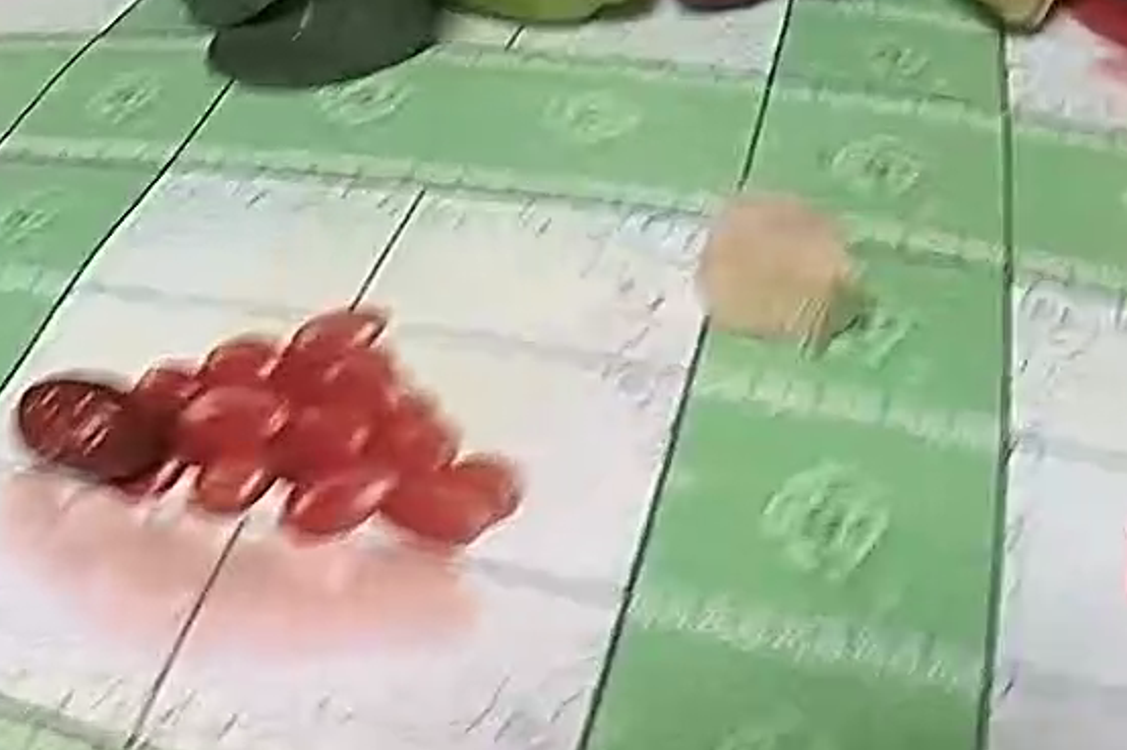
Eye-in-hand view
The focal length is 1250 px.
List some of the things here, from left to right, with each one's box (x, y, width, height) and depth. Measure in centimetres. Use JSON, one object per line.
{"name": "dark red round fruit", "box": [14, 376, 155, 104], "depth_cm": 22.4}
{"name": "dark red round fruit", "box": [169, 384, 122, 79], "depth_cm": 23.2}
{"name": "dark red round fruit", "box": [191, 453, 86, 61], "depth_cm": 22.1}
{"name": "dark red round fruit", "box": [271, 404, 107, 76], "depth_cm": 22.5}
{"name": "dark red round fruit", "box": [281, 465, 114, 76], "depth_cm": 21.5}

